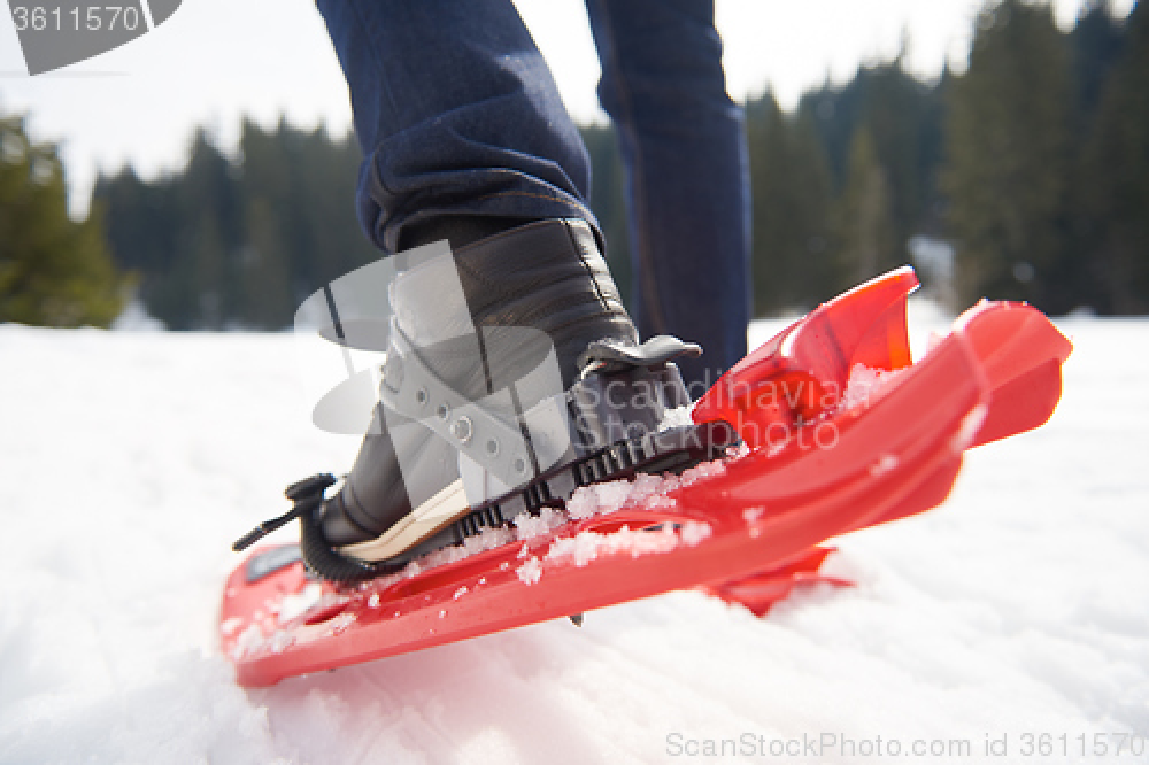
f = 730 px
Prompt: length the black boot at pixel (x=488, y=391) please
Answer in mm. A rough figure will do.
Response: 270 millimeters

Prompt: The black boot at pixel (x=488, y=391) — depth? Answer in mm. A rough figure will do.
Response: 477 millimeters

